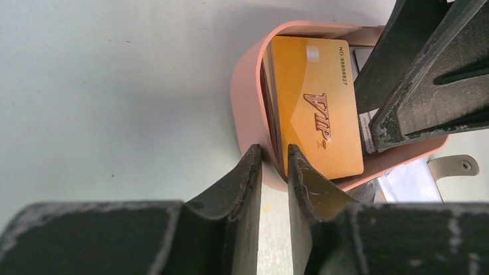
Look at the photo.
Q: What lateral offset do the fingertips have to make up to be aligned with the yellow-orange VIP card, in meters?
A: right: 0.026
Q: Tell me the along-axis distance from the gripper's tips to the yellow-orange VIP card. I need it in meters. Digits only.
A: 0.023
